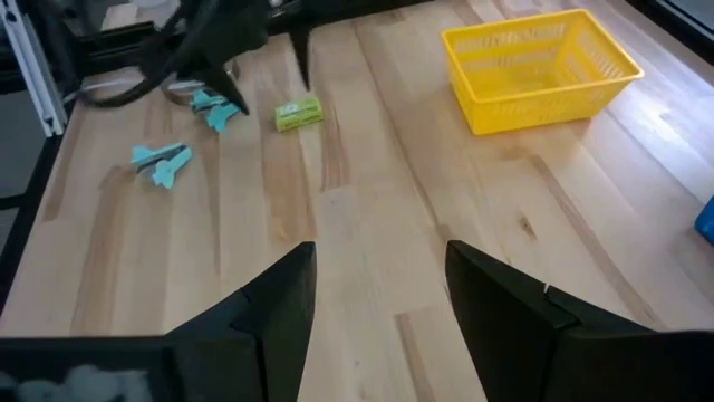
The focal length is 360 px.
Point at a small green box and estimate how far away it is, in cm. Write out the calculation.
Position in the image: (298, 113)
Opposite edges: (275, 119), (320, 106)
Size in the image = sqrt((320 - 275)^2 + (119 - 106)^2) = 47 px
True size: about 5.0 cm
Depth = focal length * true size / size in the image = 360 * 5.0 / 47 = 38.3 cm
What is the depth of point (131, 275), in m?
0.312
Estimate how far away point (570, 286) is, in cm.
27.1
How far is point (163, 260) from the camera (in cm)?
31.7
